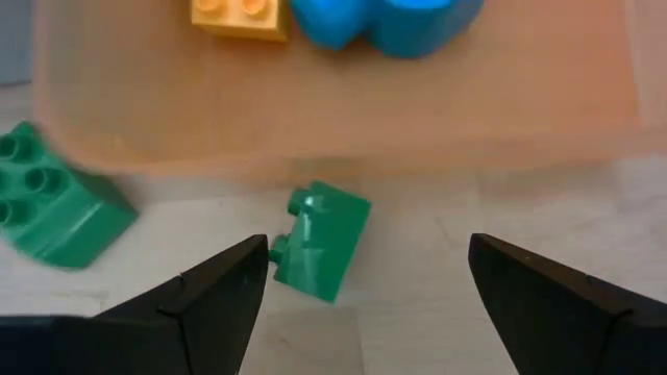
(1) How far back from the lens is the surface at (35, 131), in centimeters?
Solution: around 12.5 centimeters
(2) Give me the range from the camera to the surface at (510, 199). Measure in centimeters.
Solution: around 13.4 centimeters
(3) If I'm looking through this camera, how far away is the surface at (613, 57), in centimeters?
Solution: around 13.6 centimeters
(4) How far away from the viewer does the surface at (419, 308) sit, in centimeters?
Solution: around 13.0 centimeters
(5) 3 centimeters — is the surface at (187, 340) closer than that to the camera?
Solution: no
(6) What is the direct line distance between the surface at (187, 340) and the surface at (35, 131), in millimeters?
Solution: around 118 millimeters
